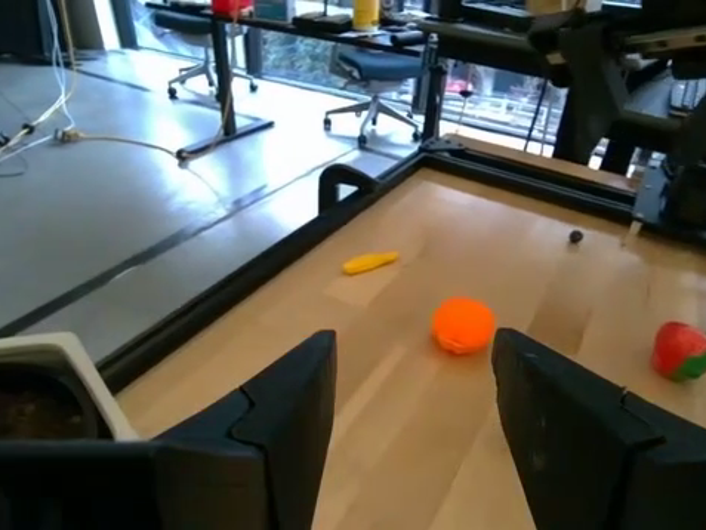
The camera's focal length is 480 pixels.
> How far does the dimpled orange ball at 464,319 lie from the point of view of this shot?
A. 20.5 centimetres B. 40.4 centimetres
B.
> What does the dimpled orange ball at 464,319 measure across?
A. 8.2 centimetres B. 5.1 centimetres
B.
